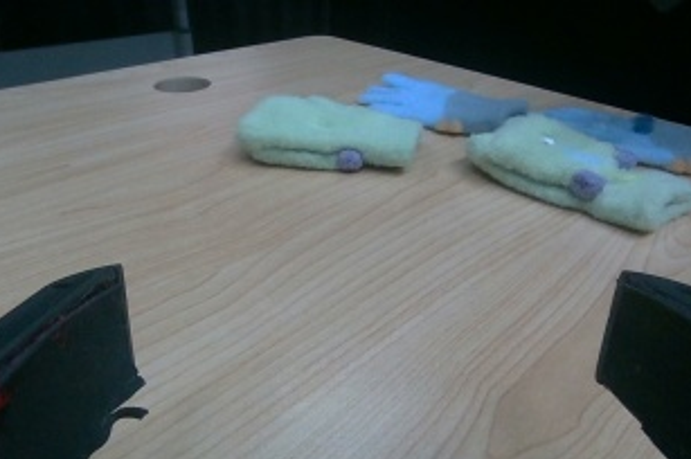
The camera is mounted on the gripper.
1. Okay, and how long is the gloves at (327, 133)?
106 mm
